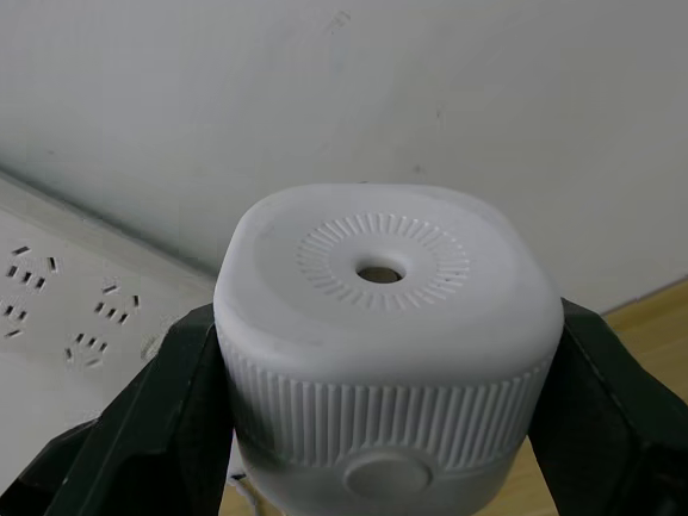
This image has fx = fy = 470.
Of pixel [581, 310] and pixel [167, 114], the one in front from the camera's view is pixel [581, 310].
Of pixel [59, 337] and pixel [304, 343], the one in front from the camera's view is pixel [304, 343].
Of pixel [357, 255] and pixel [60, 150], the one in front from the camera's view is pixel [357, 255].
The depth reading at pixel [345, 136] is 22 cm.
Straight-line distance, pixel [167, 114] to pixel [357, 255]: 16 cm.
